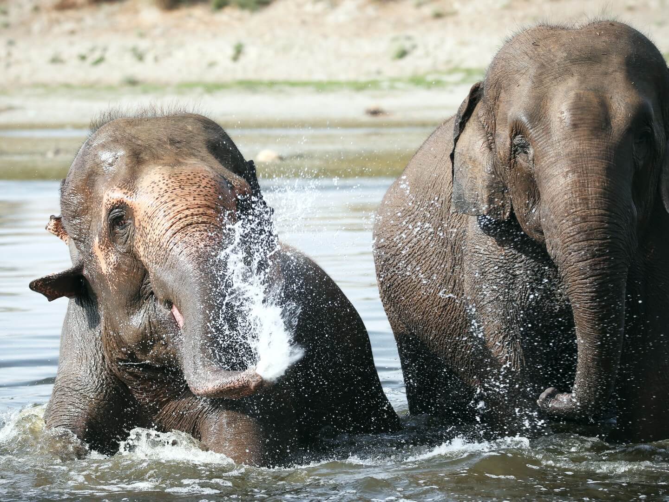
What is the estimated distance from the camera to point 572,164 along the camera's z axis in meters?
10.2

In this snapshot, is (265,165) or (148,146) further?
(265,165)

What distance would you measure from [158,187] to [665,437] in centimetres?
349

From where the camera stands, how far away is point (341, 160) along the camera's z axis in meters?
42.7

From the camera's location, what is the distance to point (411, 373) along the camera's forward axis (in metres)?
13.9

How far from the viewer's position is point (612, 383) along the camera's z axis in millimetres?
10547

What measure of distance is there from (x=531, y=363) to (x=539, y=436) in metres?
0.52

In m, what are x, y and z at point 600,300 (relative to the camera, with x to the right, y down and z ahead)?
(1.04, 0.19, 10.26)

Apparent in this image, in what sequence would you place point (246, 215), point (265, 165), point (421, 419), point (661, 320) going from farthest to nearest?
point (265, 165) → point (421, 419) → point (661, 320) → point (246, 215)

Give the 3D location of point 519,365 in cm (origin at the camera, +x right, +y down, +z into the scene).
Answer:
(84, 52, 1191)

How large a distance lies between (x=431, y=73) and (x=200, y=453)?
54814mm

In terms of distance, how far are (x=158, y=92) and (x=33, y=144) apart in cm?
1544

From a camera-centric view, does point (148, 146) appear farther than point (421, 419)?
No

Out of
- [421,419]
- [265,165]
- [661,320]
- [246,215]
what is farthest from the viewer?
[265,165]

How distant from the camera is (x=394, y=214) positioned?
1371cm

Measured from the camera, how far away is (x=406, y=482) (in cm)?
1104

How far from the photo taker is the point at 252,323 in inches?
388

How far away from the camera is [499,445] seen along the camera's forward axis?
1214 centimetres

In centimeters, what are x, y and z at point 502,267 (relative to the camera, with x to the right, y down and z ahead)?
(75, 7, 1175)

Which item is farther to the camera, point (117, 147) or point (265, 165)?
point (265, 165)

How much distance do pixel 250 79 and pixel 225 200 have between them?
60.2 metres

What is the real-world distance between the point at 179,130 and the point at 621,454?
2.79m

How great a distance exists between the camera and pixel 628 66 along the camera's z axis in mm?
10586
